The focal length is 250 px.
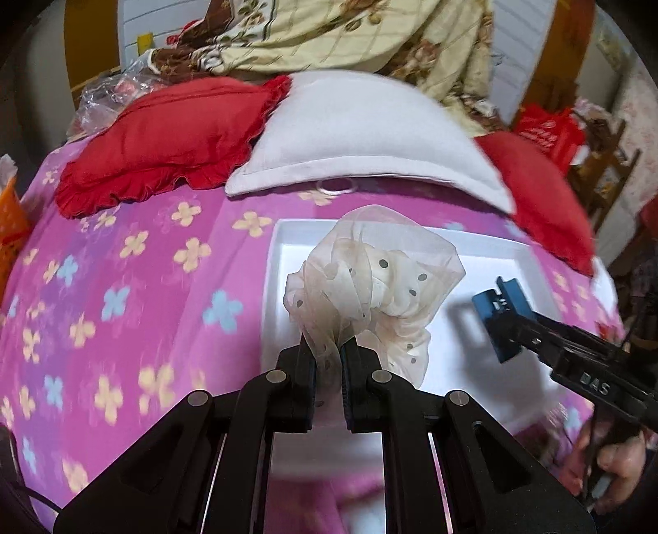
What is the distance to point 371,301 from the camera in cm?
10.3

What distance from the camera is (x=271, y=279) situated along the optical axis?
200 millimetres

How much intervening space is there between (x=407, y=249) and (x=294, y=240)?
0.513 feet

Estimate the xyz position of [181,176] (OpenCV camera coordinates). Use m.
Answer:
(-0.185, -0.119, 0.274)

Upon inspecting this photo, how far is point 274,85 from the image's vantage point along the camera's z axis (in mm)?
317

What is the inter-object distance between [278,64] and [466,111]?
2.234 ft

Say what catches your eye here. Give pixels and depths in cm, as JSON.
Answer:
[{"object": "white tray", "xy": [485, 242], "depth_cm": 26.9}, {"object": "cream dotted scrunchie", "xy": [376, 284], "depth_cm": 10.4}, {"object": "pink flowered bedspread", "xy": [123, 288], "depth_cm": 19.6}, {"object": "clip", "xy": [500, 310], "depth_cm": 16.8}]

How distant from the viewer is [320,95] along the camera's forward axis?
0.943 feet

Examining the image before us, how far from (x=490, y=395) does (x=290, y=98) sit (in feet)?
1.400

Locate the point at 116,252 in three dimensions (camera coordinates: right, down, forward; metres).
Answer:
(-0.237, -0.018, 0.215)

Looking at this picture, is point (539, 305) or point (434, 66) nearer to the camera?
point (539, 305)

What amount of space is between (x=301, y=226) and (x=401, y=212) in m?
0.142

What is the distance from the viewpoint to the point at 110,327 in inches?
6.71

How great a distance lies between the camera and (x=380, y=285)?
10.4 cm

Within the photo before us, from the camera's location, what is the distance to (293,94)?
29.9cm

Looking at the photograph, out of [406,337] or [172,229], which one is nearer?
[406,337]

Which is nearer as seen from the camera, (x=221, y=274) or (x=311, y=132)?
(x=221, y=274)

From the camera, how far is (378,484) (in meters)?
0.137
